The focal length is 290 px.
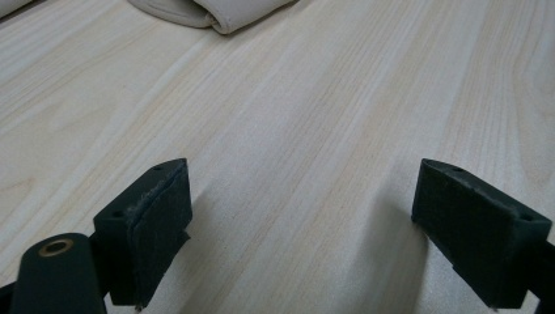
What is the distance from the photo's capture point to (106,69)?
0.137 m

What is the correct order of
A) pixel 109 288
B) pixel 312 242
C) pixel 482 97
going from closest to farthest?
pixel 109 288, pixel 312 242, pixel 482 97

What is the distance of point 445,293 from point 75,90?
0.171 metres

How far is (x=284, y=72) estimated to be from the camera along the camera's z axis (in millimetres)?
137

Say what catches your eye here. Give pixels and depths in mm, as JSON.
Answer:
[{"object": "glove", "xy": [216, 13], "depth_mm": 139}]

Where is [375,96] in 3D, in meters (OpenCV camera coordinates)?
(0.045, -0.028, 0.130)

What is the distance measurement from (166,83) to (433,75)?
127mm

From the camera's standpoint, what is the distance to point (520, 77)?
135 millimetres

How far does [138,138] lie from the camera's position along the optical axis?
0.119 metres

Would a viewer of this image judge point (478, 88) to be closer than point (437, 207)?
No

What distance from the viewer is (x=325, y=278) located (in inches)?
3.71

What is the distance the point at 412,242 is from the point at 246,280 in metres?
0.059

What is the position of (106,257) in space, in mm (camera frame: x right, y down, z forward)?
(-37, 22, 61)

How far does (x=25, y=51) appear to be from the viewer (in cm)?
14.2

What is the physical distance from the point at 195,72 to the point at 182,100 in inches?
0.68

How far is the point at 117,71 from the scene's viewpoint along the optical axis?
13.6 cm

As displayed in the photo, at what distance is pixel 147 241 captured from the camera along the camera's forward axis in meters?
0.065

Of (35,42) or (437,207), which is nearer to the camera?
(437,207)
